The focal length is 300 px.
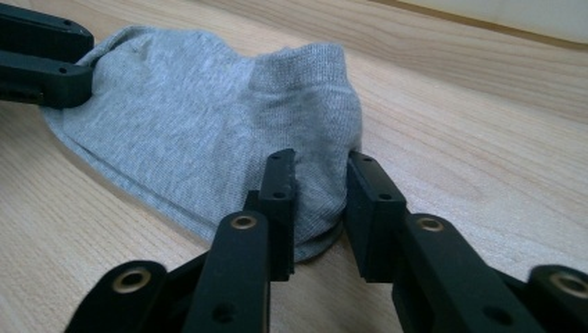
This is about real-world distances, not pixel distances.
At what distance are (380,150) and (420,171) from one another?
0.056 ft

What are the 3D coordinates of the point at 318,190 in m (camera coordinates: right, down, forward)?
(0.007, 0.007, 0.091)

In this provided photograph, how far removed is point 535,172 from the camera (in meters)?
0.107

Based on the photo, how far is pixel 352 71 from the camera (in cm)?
14.3

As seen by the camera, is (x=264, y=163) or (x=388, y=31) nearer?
(x=264, y=163)

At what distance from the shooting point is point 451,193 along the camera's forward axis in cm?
10.7

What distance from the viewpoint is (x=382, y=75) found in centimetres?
13.9

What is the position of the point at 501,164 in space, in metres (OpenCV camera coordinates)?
(0.076, -0.001, 0.110)

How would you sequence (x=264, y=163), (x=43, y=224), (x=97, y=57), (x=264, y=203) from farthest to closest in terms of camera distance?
1. (x=97, y=57)
2. (x=43, y=224)
3. (x=264, y=163)
4. (x=264, y=203)

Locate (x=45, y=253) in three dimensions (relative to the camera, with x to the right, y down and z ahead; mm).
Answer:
(-98, 34, 118)

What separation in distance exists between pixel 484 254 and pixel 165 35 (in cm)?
17.4

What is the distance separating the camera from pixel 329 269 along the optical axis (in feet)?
0.328

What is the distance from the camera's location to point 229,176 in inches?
3.87

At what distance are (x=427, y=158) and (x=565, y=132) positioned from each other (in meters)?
0.052

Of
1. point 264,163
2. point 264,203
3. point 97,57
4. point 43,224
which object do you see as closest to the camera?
point 264,203

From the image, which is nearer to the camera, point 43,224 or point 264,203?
point 264,203

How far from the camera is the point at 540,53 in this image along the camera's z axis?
0.132 metres

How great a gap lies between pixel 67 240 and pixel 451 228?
13.7cm

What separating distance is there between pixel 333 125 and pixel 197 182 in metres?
0.049

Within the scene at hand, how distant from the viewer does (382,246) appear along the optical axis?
0.237 ft

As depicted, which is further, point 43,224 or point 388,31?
point 388,31

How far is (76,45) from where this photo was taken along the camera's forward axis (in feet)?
0.499

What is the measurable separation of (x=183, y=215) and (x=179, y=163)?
19 millimetres
